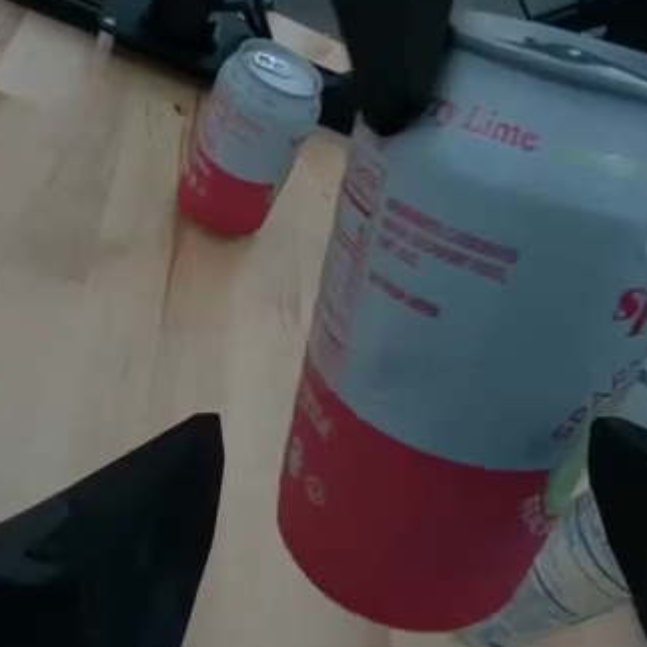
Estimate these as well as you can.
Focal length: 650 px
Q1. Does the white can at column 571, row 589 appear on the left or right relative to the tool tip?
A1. right

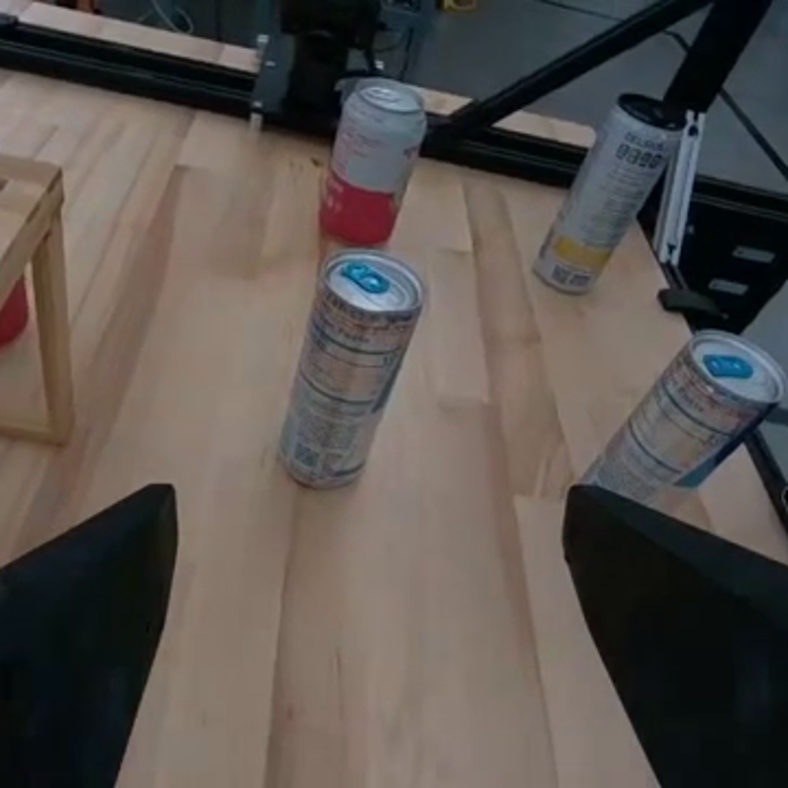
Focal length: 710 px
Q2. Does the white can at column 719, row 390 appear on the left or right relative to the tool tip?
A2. right

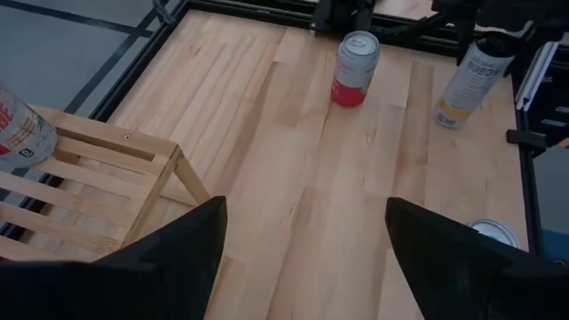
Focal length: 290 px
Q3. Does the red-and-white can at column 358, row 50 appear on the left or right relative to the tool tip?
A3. right

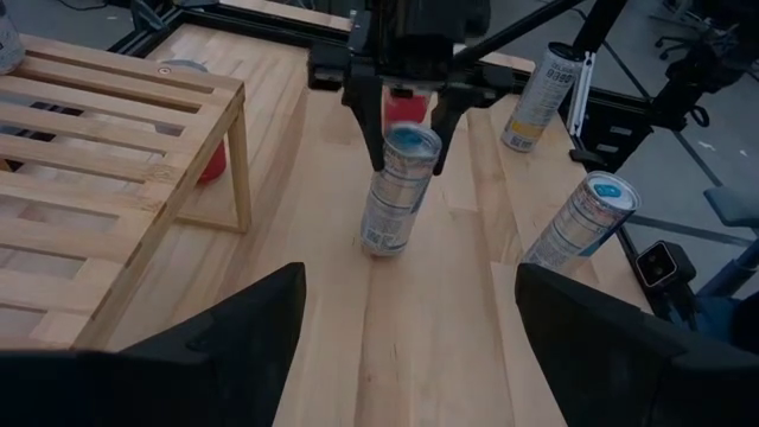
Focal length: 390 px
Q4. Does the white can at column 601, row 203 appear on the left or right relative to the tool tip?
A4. right

